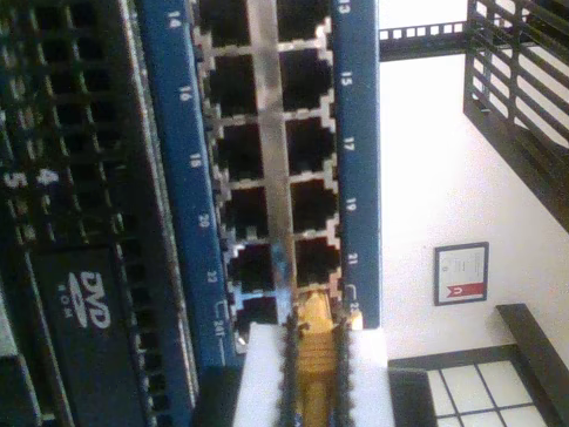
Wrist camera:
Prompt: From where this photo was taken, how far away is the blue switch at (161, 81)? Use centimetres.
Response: 13 centimetres.

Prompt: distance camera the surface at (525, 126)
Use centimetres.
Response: 46 centimetres.

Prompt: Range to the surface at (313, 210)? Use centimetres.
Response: 15 centimetres.

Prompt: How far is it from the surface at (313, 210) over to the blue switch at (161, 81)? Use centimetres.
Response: 4 centimetres.

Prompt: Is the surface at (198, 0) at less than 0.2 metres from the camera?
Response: Yes.

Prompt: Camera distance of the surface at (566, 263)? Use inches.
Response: 152 inches.

